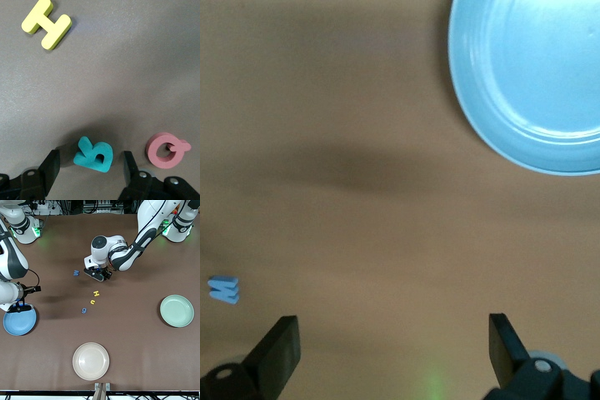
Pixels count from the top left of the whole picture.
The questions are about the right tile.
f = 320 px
Question: Work out how the tool tip must move in its own frame to touch the blue plate at <580, 84>.
A: left 133 millimeters, down 137 millimeters and forward 87 millimeters B: left 133 millimeters, up 137 millimeters and forward 87 millimeters C: right 133 millimeters, down 137 millimeters and forward 87 millimeters D: right 133 millimeters, up 137 millimeters and forward 87 millimeters
Answer: D

